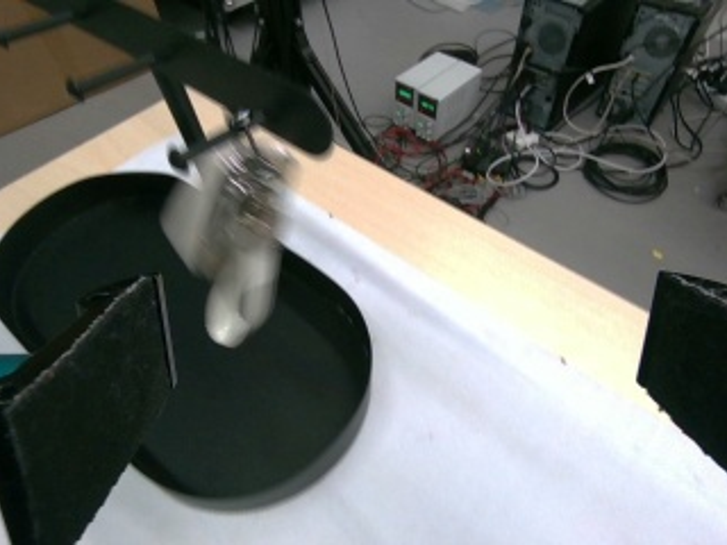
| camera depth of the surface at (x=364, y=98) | 1.59 m |
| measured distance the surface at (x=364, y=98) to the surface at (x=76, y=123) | 0.91 m |
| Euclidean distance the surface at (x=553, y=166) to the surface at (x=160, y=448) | 1.30 m |
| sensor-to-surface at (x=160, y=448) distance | 0.27 m |
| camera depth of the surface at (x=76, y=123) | 1.51 m |
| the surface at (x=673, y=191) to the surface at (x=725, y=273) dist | 0.27 m |
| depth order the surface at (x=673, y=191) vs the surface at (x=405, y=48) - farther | the surface at (x=405, y=48) |
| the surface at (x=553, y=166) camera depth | 1.34 m |
